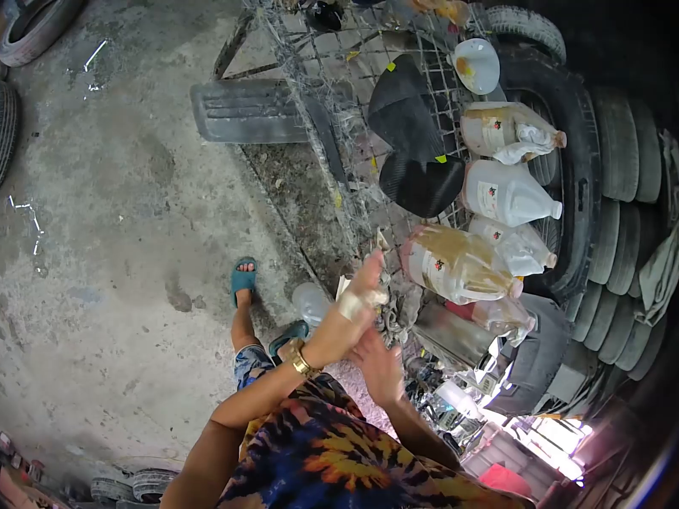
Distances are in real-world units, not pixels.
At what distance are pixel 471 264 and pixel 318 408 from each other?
1.269 feet

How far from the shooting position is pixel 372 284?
0.333 m

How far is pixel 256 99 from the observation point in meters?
0.799

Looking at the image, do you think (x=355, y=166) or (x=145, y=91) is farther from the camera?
(x=145, y=91)

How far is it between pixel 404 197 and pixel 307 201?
728 millimetres

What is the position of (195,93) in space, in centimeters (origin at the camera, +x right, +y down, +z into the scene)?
(-50.6, -58.4, 70.3)

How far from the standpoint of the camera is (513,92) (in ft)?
3.522

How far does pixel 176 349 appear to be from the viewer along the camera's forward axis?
1.069 meters

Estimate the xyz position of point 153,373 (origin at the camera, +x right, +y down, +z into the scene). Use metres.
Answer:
(-0.966, 0.644, 1.013)

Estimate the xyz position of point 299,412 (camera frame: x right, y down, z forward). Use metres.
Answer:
(-0.057, 0.250, 0.355)

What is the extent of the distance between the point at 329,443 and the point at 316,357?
12.2 cm

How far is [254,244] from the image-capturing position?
1.163m

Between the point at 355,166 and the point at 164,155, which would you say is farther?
the point at 164,155

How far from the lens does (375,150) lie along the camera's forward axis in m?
0.506

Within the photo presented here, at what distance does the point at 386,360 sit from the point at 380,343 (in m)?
0.031

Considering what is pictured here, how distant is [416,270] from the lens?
1.889 feet

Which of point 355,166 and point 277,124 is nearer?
point 355,166

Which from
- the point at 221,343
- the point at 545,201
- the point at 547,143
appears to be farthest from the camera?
the point at 221,343

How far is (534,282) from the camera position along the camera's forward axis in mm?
1372

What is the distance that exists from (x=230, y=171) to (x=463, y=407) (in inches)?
53.31

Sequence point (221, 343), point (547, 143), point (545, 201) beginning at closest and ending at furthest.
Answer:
point (547, 143) < point (545, 201) < point (221, 343)

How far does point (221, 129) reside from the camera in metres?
0.772

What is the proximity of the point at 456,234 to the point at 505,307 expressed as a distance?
296 millimetres
